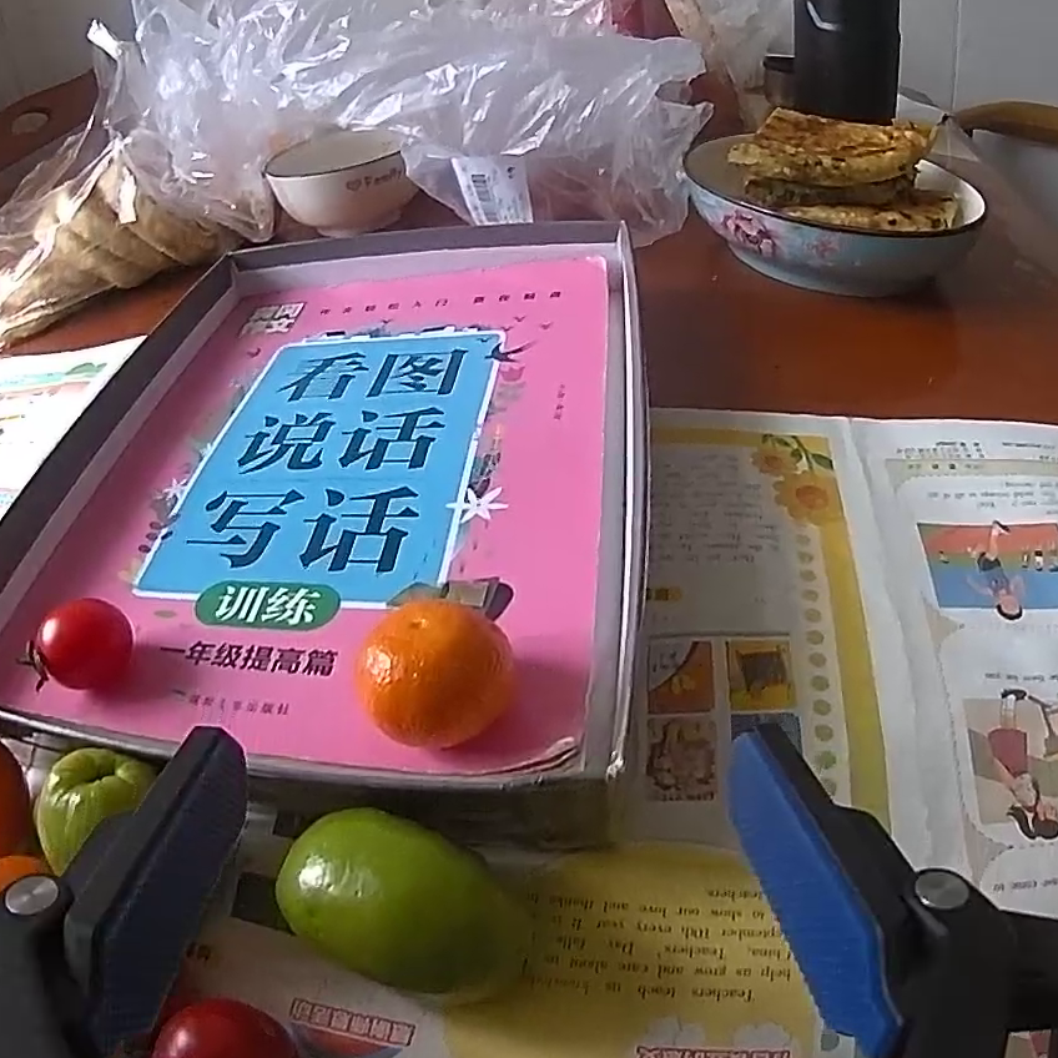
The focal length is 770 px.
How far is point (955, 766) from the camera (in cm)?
17.7
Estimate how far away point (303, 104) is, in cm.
38.2
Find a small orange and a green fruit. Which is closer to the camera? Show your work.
Small orange: pixel (434, 669), depth ≈ 17.6 cm
Green fruit: pixel (372, 888), depth ≈ 13.7 cm
Compare the depths: 13.7 < 17.6
Closer: green fruit
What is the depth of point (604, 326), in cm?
34.0
